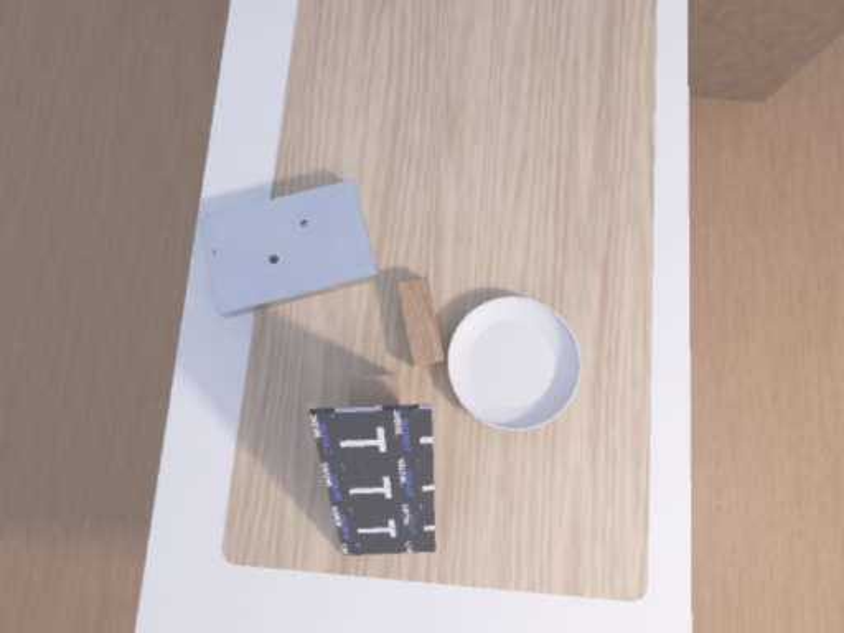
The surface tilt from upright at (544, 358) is 90°.
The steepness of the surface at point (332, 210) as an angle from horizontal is 0°.
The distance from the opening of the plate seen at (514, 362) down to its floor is 0.016 m.
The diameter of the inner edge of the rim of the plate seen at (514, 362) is 0.135 m.
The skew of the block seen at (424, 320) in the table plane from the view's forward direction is 10°.
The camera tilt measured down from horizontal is 81°.
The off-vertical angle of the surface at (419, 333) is 90°.
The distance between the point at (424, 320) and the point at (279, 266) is 0.163 m.
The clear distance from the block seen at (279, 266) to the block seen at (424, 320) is 0.020 m.
